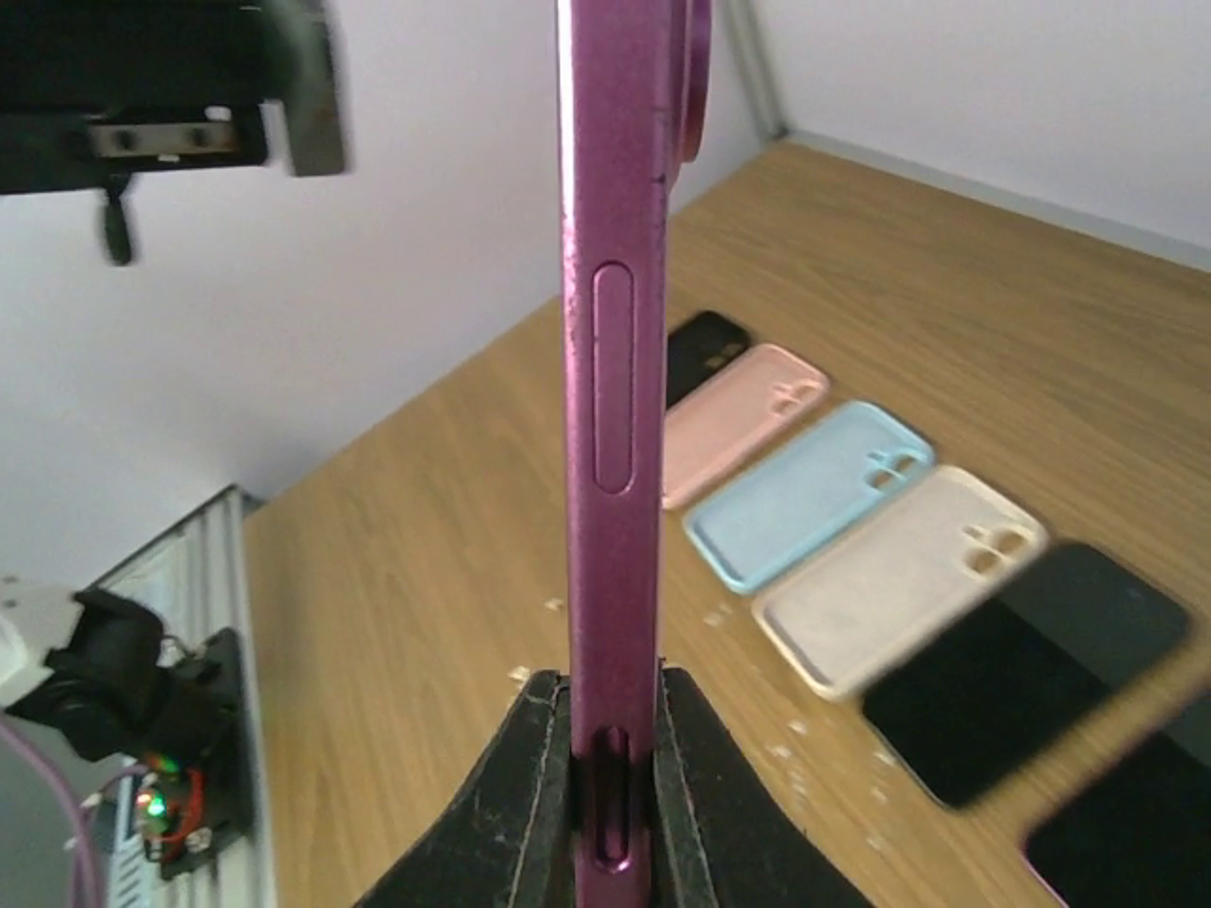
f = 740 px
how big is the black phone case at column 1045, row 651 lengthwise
14.5 cm
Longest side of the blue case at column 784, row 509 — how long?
15.4 cm
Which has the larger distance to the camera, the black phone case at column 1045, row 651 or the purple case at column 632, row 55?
the black phone case
